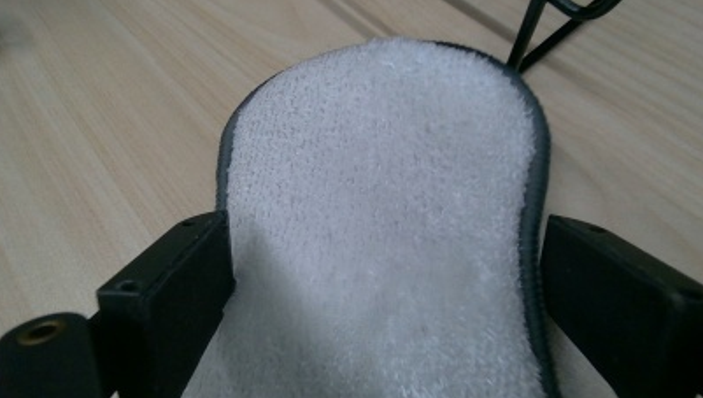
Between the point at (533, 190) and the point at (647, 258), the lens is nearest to the point at (647, 258).
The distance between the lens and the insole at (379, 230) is 9.3cm.
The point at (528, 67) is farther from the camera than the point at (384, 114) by 2.7cm.
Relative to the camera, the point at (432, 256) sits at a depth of 8.8cm.
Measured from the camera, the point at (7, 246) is 12.6cm away.
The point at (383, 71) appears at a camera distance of 11.5cm.
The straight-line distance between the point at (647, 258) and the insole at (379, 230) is 5.2cm.
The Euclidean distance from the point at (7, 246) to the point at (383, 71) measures 13.7cm.
